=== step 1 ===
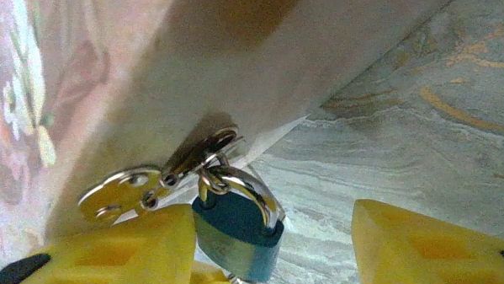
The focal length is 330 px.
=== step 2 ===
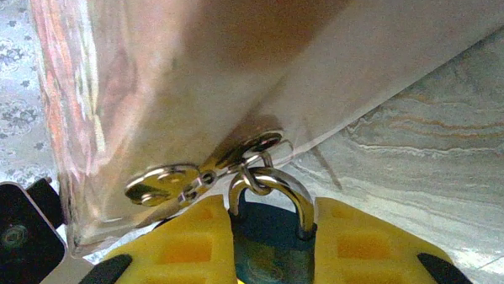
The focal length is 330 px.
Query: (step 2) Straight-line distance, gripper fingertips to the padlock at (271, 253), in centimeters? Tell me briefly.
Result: The gap is 1.1 centimetres.
